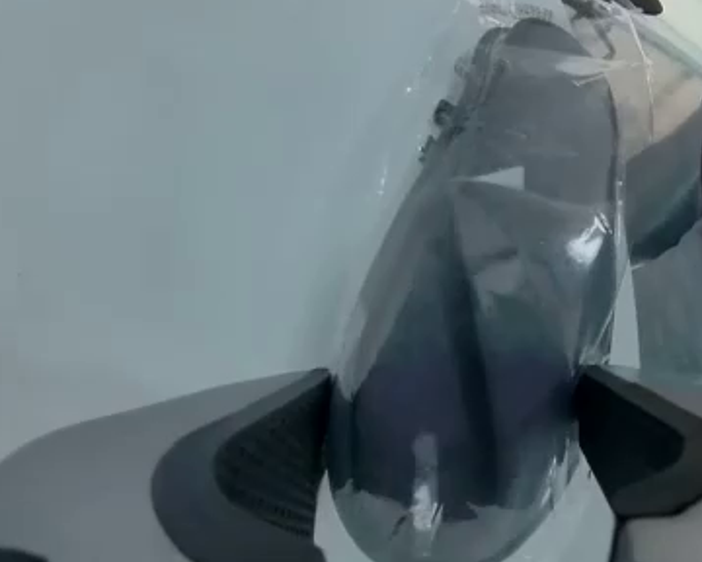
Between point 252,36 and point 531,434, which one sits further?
point 252,36

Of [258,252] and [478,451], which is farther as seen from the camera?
[258,252]

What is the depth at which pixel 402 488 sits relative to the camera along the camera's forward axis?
0.097 metres

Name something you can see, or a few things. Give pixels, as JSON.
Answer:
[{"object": "bagged shoe", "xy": [484, 313]}]

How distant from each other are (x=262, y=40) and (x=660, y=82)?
2422 mm

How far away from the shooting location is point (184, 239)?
13.9 cm

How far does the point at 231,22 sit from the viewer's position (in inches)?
6.08

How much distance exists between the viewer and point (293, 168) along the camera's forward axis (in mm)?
142

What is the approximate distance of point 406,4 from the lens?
157mm

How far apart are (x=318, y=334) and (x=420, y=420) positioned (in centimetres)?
5.4

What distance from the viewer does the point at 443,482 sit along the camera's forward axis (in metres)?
0.094

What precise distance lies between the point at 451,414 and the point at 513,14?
29.1cm

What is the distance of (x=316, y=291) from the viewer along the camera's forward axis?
5.24 inches

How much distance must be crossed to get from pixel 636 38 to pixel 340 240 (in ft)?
8.458

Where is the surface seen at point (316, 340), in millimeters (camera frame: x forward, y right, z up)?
(130, -15, -25)

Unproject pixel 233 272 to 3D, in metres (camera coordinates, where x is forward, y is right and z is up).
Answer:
(0.135, -0.052, 0.003)

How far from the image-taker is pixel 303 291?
133 mm

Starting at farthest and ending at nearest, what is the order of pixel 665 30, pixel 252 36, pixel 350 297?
pixel 665 30 → pixel 252 36 → pixel 350 297
